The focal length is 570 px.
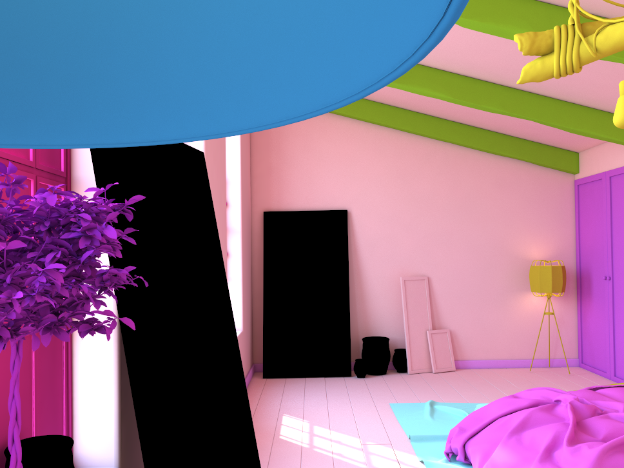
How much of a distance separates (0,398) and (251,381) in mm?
5479

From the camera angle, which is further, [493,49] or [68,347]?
[493,49]

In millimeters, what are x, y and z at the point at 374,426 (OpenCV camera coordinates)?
(581, 1778, 5246)

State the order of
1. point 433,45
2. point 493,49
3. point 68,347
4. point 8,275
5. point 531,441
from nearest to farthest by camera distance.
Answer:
1. point 433,45
2. point 8,275
3. point 68,347
4. point 531,441
5. point 493,49

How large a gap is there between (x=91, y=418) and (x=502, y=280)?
256 inches

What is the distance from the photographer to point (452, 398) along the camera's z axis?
6.21 metres

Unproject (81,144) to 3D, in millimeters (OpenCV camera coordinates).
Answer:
(-194, -75, 484)

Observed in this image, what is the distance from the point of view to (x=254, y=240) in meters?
7.87

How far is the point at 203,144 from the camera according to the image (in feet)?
14.9

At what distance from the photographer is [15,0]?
0.47 meters

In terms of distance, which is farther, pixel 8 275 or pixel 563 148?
pixel 563 148

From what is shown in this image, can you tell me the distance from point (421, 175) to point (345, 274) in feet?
5.68

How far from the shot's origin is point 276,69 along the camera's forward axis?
15.9 inches

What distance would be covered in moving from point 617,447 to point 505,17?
3032 mm

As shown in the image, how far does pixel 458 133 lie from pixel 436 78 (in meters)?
1.87

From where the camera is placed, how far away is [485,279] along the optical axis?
7.86m

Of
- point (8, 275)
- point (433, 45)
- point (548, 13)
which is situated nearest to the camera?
point (433, 45)

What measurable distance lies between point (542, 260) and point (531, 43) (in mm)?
5991

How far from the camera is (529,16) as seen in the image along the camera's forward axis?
13.9ft

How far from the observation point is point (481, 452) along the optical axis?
407cm

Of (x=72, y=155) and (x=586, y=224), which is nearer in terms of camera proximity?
(x=72, y=155)

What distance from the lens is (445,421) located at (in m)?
5.35

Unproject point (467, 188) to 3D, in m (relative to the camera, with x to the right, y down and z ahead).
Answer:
(2.14, -0.63, 7.90)
